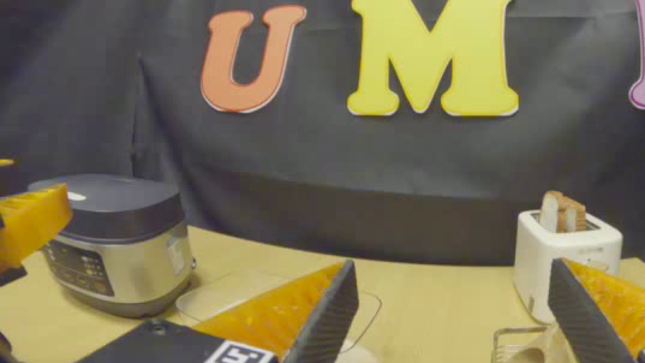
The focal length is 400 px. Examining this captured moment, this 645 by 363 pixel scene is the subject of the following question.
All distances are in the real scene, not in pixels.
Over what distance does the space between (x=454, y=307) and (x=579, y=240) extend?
0.799 feet

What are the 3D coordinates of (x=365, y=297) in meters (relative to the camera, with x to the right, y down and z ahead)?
(0.063, 0.229, 0.662)

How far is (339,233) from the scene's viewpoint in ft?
2.904

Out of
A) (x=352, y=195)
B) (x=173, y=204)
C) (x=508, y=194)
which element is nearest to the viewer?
(x=173, y=204)

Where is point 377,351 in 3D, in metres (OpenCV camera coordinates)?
(0.056, 0.264, 0.491)

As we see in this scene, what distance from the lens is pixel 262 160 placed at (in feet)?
3.221

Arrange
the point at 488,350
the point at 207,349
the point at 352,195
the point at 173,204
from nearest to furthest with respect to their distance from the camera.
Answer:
the point at 207,349 < the point at 488,350 < the point at 173,204 < the point at 352,195

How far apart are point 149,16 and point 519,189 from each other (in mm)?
1341

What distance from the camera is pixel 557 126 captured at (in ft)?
2.006

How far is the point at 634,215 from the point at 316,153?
69.1cm

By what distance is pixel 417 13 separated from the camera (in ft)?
2.453

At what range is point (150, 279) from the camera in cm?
49.2

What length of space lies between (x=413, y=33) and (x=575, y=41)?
33.7cm

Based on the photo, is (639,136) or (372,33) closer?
(639,136)

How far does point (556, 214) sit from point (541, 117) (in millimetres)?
220

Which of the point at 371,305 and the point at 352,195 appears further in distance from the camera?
the point at 352,195

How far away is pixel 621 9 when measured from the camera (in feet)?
1.672

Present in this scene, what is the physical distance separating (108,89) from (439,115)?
1090 millimetres

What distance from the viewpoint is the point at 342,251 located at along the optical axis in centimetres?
88.8

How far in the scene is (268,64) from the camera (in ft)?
3.208

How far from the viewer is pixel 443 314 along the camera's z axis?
574 millimetres

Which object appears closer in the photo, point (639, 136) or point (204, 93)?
point (639, 136)

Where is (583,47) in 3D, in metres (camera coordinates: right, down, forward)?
(0.466, -0.274, 0.566)
